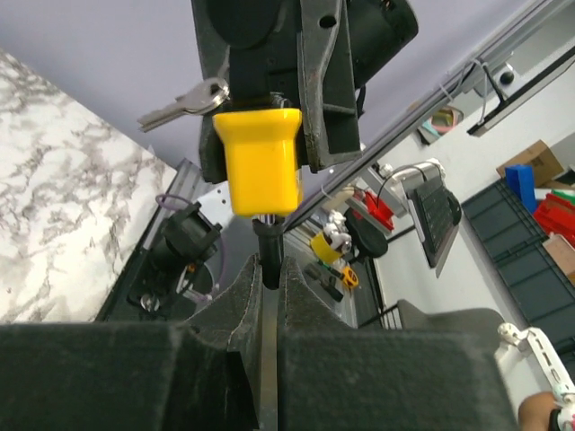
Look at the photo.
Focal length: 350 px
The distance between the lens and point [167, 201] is 721mm.
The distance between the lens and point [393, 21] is 240mm.
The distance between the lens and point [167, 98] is 739mm.
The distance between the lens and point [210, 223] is 539mm.
